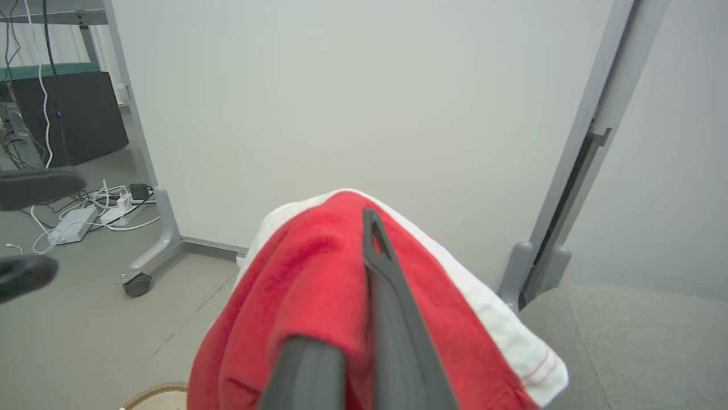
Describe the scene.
A dark gripper is in front of bunched red and white fabric, with large pale panels standing behind it. On the left, white cables and a power strip lie on a grey floor near a dark boxy object. A rounded grey upholstered surface is at the lower right.
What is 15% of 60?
It's 9.
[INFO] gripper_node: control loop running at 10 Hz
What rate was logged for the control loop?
The control loop was logged at 10 Hz.
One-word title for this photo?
Fabric
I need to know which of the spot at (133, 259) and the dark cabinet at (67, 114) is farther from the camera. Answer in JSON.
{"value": "dark cabinet at (67, 114)"}
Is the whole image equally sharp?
No, the dark shapes at the left edge and the nearest parts at the bottom look blurry.
